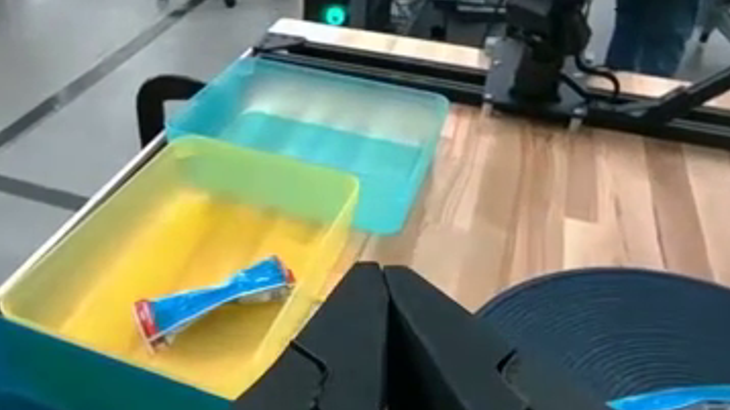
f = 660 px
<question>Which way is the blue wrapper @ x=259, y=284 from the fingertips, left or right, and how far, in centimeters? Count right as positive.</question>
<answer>-6.9</answer>
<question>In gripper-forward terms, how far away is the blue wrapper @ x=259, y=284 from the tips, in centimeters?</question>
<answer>38.1</answer>
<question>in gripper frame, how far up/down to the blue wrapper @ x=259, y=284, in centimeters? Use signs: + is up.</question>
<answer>-20.4</answer>
